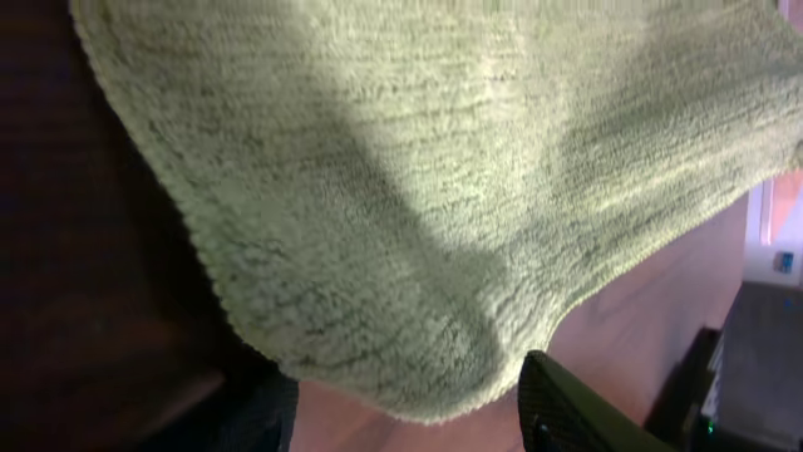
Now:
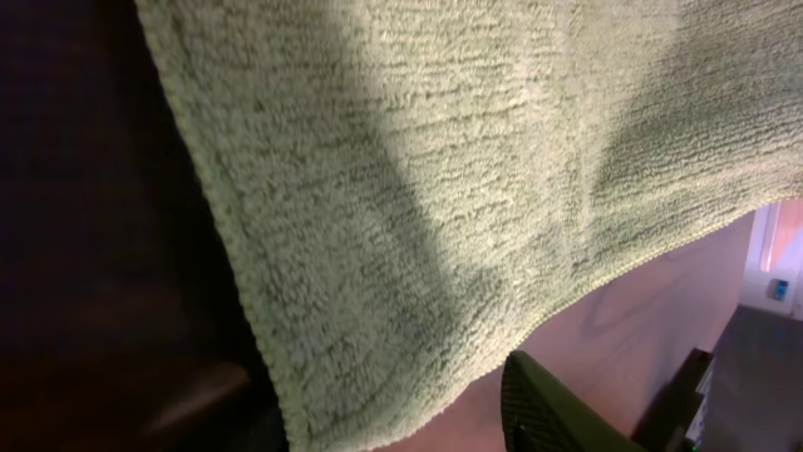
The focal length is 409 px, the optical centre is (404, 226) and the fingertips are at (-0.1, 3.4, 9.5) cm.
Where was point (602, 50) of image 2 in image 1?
[572, 51]
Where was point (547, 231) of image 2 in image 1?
[533, 226]
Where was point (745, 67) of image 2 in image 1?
[715, 57]
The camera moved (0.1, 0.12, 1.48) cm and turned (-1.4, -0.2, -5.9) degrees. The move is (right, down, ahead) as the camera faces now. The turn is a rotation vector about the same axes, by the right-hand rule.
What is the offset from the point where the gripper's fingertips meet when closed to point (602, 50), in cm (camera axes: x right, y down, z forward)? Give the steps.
Same point in image 1: (572, 51)
Lens distortion: small
Without the rotation = (572, 51) rotated by (1.4, 0.2, 5.9) degrees = (593, 57)
Shift in x = 593 - 602 = -9 px, too small to triangulate
Estimated depth: about 15.3 cm
Right of the camera = (x - centre x) * depth / focal length = (602 - 404) * 15.3 / 409 = 7.4 cm
Down from the camera = (y - centre y) * depth / focal length = (50 - 226) * 15.3 / 409 = -6.6 cm
Offset = (right, down, depth) - fingertips = (7.4, -6.6, 15.3) - (-0.1, 3.4, 9.5) = (7.5, -10.0, 5.8) cm
If I closed now, would that point be between the fingertips? no
